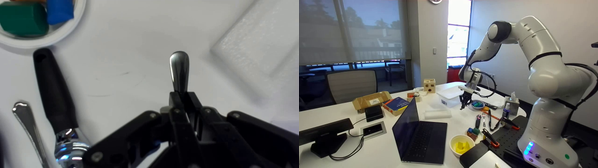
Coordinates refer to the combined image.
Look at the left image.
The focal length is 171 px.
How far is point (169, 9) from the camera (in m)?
0.267
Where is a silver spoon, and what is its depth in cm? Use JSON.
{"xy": [179, 67], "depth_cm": 17.1}
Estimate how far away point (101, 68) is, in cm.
25.4
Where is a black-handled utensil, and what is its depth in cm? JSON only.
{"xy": [53, 91], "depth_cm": 22.5}
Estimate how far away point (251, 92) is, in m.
0.282
